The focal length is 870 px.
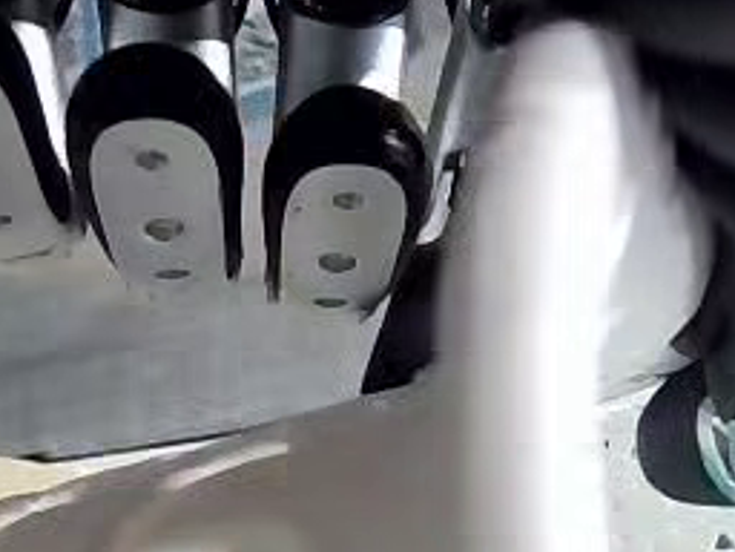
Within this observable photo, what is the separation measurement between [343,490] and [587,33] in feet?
0.122

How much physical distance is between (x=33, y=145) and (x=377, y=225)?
45 millimetres

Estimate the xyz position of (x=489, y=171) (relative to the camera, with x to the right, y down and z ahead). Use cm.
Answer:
(0.8, -0.7, 6.1)

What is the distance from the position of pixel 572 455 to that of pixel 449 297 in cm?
1.4

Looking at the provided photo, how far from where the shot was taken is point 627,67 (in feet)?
0.205

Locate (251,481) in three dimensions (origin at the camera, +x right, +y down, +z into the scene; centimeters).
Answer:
(-1.0, 1.7, 7.0)

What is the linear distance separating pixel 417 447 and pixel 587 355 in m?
0.013

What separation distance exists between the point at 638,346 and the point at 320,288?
0.048 metres

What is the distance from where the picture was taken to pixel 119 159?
0.108m

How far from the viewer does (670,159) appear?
2.68 inches

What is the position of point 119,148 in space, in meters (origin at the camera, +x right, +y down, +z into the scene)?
(-0.031, -0.015, 0.106)

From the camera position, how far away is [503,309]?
0.057 metres

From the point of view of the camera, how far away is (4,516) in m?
0.096

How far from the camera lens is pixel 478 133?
0.210ft

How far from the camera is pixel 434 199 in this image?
0.115 meters

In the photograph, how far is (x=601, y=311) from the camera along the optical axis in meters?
0.066

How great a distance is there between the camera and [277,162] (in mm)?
106

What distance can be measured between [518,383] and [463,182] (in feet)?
0.054
